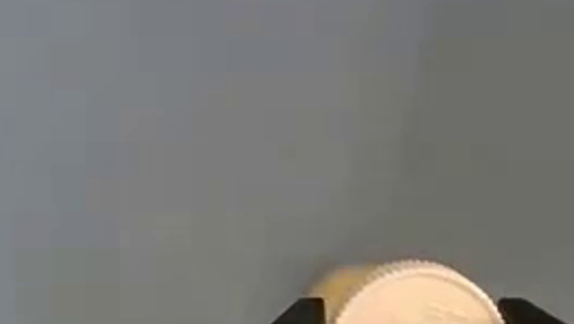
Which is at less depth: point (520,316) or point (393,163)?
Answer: point (520,316)
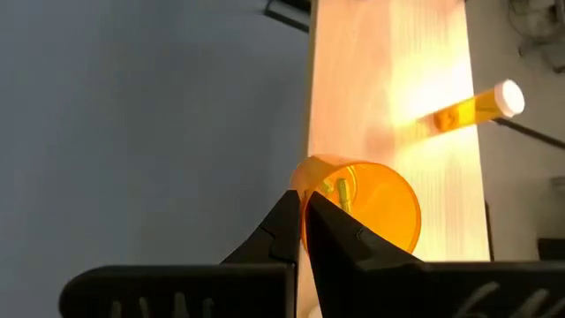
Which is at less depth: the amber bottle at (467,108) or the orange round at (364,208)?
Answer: orange round
